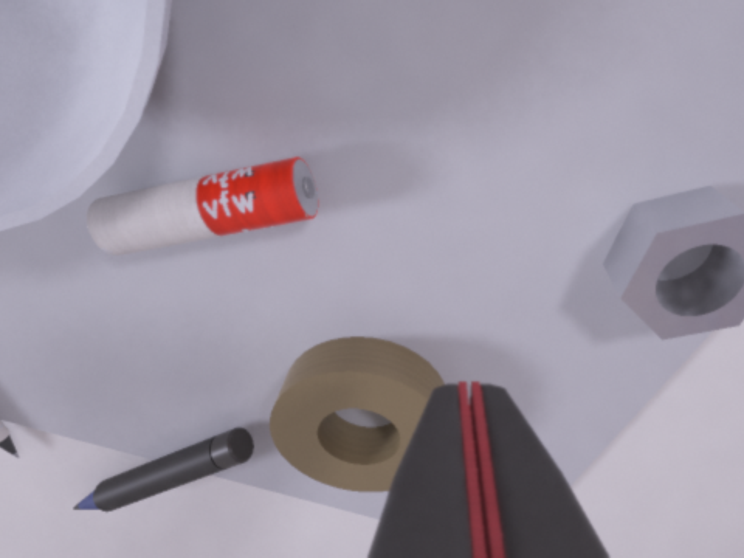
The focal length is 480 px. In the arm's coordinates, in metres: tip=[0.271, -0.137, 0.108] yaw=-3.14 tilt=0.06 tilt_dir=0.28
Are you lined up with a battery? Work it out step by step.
Battery: at (205, 206)
Where the gripper would land: (462, 220)
Error right in the picture ≈ -0.073 m
Error up in the picture ≈ 0.011 m
Picture right, in the arm's axes = (cos(yaw), sin(yaw)) = (cos(-3.14), sin(-3.14)) = (-1.000, -0.002)
Picture up, in the arm's axes = (-sin(yaw), cos(yaw)) = (0.002, -1.000)
Move = error right · picture right + error up · picture up = -0.073 · (-1.000, -0.002) + 0.011 · (0.002, -1.000) = (0.073, -0.011) m
New position = tip + move = (0.271, -0.137) + (0.073, -0.011) = (0.344, -0.148) m
Length of the move = √(0.073² + (-0.011)²) = 0.074 m
Lined up (within 0.02 m)? 0.074 ≥ 0.02, so no
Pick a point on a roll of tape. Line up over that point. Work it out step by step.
Roll of tape: at (351, 385)
Where the gripper would land: (462, 220)
Error right in the picture ≈ -0.037 m
Error up in the picture ≈ -0.055 m
Picture right, in the arm's axes = (cos(yaw), sin(yaw)) = (cos(-3.14), sin(-3.14)) = (-1.000, -0.002)
Picture up, in the arm's axes = (-sin(yaw), cos(yaw)) = (0.002, -1.000)
Move = error right · picture right + error up · picture up = -0.037 · (-1.000, -0.002) + (-0.055) · (0.002, -1.000) = (0.037, 0.055) m
New position = tip + move = (0.271, -0.137) + (0.037, 0.055) = (0.308, -0.082) m
Length of the move = √(0.037² + 0.055²) = 0.066 m
Lined up before moving (within 0.02 m)? 0.066 ≥ 0.02, so no
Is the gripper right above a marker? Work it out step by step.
Marker: at (171, 471)
Where the gripper would land: (462, 220)
Error right in the picture ≈ -0.121 m
Error up in the picture ≈ -0.117 m
Picture right, in the arm's axes = (cos(yaw), sin(yaw)) = (cos(-3.14), sin(-3.14)) = (-1.000, -0.002)
Picture up, in the arm's axes = (-sin(yaw), cos(yaw)) = (0.002, -1.000)
Move = error right · picture right + error up · picture up = -0.121 · (-1.000, -0.002) + (-0.117) · (0.002, -1.000) = (0.121, 0.117) m
New position = tip + move = (0.271, -0.137) + (0.121, 0.117) = (0.392, -0.020) m
Length of the move = √(0.121² + 0.117²) = 0.168 m
Lined up (within 0.02 m)? 0.168 ≥ 0.02, so no
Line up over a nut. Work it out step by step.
Nut: at (706, 285)
Where the gripper would land: (462, 220)
Error right in the picture ≈ 0.077 m
Error up in the picture ≈ -0.016 m
Picture right, in the arm's axes = (cos(yaw), sin(yaw)) = (cos(-3.14), sin(-3.14)) = (-1.000, -0.002)
Picture up, in the arm's axes = (-sin(yaw), cos(yaw)) = (0.002, -1.000)
Move = error right · picture right + error up · picture up = 0.077 · (-1.000, -0.002) + (-0.016) · (0.002, -1.000) = (-0.077, 0.016) m
New position = tip + move = (0.271, -0.137) + (-0.077, 0.016) = (0.194, -0.121) m
Length of the move = √((-0.077)² + 0.016²) = 0.079 m
Lined up before moving (within 0.02 m)? 0.079 ≥ 0.02, so no
